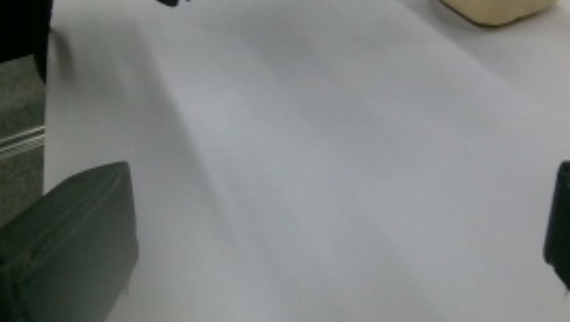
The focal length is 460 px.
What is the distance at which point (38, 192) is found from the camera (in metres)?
1.203

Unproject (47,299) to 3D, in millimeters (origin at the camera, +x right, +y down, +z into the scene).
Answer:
(-32, 19, 64)

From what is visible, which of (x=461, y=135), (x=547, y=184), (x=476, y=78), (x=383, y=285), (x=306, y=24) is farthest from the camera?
(x=306, y=24)

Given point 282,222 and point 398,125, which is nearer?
point 282,222

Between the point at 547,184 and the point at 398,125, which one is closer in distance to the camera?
the point at 547,184

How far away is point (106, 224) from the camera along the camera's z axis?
0.080m

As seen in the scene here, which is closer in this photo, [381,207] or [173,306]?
[173,306]

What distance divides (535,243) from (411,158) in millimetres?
76

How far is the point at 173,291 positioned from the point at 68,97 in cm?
18.7

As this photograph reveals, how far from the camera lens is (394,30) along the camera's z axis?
345 mm

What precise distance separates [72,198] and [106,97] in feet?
0.898

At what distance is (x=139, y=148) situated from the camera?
11.44 inches

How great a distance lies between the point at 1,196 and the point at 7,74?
0.600 m

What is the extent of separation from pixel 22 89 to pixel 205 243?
1553 mm

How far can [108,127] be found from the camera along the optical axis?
1.009ft

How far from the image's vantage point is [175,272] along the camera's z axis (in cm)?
22.8

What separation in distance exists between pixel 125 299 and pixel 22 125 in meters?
1.384

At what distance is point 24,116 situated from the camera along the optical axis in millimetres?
1425

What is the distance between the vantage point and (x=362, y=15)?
0.365 meters

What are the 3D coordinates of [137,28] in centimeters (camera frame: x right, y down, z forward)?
(-12.5, -11.3, 39.0)

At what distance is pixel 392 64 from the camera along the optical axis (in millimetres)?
318

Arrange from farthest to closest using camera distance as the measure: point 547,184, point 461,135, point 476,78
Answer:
point 476,78 → point 461,135 → point 547,184

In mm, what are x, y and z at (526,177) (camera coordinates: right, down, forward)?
(130, 9, 241)
